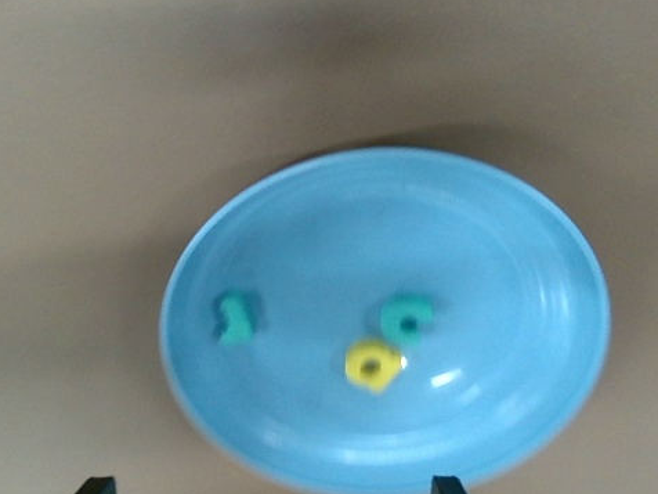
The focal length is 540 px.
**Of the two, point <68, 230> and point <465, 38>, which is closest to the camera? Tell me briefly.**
Point <465, 38>, I think.

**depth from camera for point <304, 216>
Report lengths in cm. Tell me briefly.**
Maybe 22.5 cm.

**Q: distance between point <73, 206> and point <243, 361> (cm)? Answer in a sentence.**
That's roughly 10.5 cm.

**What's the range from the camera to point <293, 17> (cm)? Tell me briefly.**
About 19.7 cm.

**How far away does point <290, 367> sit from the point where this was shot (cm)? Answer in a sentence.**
It's roughly 26.3 cm from the lens.

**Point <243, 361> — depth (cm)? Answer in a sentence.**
It's 25.8 cm away.

